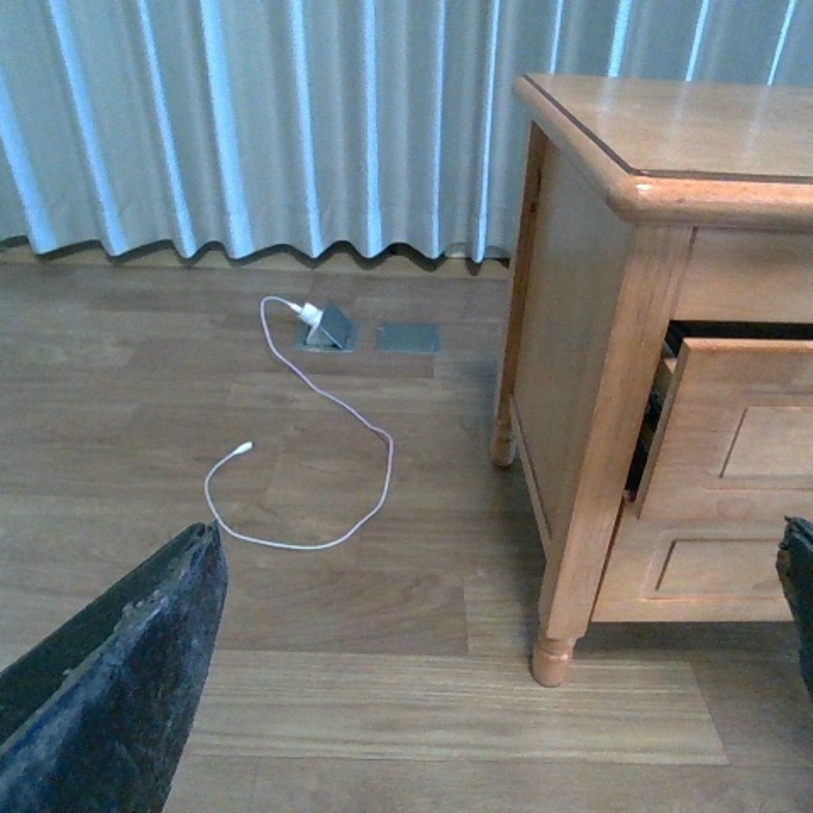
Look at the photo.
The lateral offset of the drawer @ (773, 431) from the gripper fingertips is 9.4 inches to the right.
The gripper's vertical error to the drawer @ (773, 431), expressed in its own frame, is 7.0 inches down.
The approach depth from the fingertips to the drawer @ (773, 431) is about 13.0 inches.
